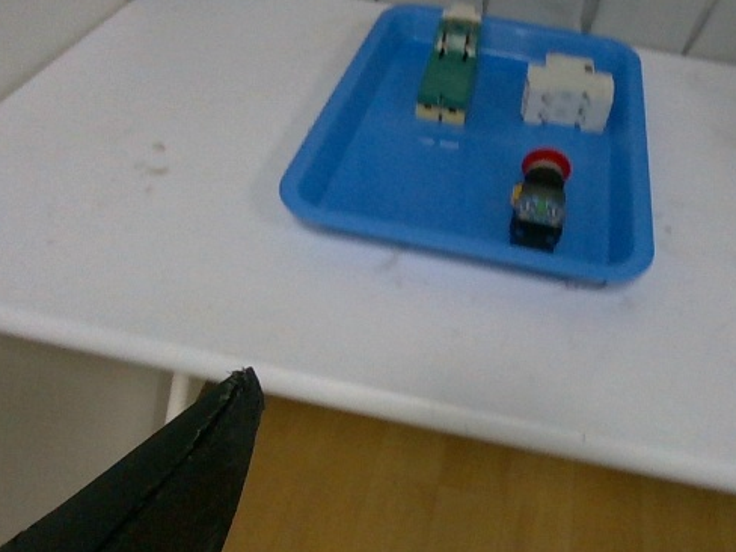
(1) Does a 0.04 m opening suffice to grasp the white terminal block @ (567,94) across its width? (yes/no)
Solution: No
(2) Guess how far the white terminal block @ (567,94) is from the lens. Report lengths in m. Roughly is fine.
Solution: About 0.52 m
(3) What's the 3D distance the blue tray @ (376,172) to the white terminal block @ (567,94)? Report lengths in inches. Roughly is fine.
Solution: About 7 in
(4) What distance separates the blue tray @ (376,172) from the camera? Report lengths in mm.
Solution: About 479 mm
